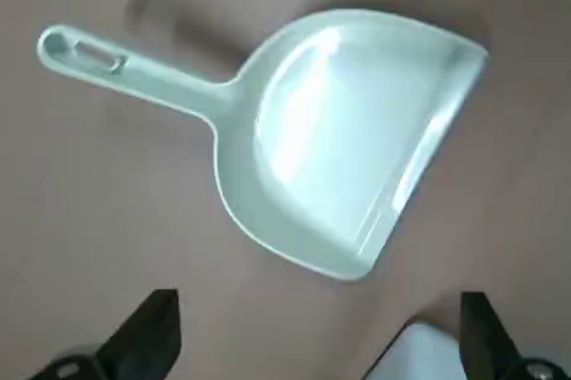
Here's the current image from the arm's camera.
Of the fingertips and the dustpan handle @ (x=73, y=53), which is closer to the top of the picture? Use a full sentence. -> The dustpan handle @ (x=73, y=53) is closer to the top edge than the fingertips.
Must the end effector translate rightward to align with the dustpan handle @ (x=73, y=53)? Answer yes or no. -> no
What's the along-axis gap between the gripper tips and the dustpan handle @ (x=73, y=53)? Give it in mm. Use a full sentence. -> Along the tool axis, the dustpan handle @ (x=73, y=53) sits beyond the tool tip by 186 millimeters.
